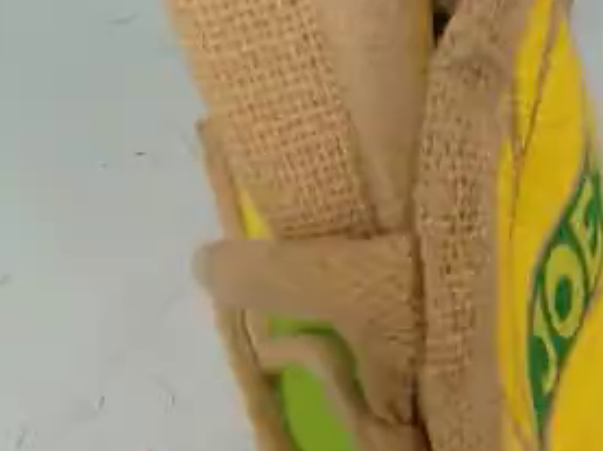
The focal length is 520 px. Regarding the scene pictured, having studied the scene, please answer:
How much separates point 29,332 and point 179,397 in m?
0.12

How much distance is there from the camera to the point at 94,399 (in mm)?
391

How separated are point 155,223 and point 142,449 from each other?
166mm

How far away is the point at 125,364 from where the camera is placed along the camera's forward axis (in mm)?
388

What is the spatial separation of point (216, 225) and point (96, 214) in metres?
0.08

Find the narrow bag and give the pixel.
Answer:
(466,388)

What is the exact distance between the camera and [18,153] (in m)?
0.40

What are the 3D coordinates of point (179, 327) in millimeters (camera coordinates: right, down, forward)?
(-86, 74, 381)

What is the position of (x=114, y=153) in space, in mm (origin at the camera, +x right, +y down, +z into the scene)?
(-121, -42, 392)

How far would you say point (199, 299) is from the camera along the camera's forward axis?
37.8cm

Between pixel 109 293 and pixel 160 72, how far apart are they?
0.488 ft

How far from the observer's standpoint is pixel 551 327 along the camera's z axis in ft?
0.51

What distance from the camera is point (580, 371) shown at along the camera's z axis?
0.18 metres

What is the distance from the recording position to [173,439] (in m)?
0.38

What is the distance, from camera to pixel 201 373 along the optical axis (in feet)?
1.24
